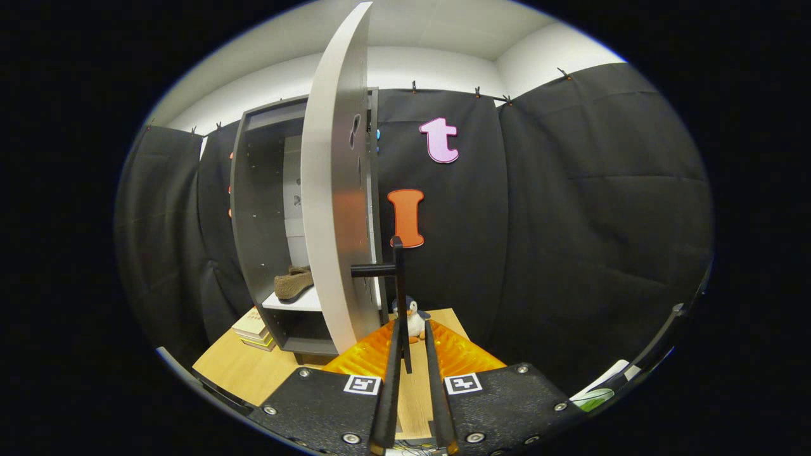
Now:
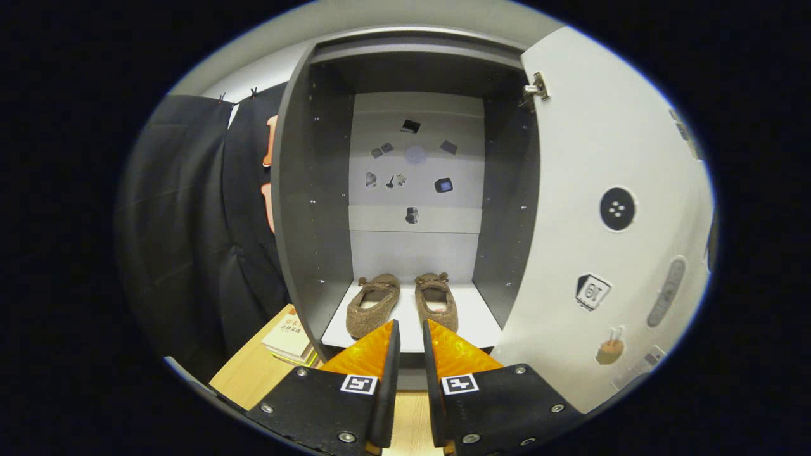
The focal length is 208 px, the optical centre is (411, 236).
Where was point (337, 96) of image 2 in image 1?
[269, 146]
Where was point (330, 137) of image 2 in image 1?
[265, 175]
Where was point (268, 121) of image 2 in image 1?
[230, 156]
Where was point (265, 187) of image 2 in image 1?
[230, 211]
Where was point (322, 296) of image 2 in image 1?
[264, 275]
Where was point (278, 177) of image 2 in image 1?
[236, 203]
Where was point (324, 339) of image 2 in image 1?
[264, 302]
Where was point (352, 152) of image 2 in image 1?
[284, 182]
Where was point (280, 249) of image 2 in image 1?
[238, 241]
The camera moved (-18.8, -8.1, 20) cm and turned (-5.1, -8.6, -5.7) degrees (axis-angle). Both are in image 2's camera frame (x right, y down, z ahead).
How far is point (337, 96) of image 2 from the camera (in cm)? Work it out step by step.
Same point in image 1: (269, 146)
Lens distortion: too large to triangulate
Depth by eye ≈ 31.7 cm
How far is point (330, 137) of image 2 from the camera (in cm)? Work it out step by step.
Same point in image 1: (265, 175)
Lens distortion: too large to triangulate
Depth by eye ≈ 33.8 cm
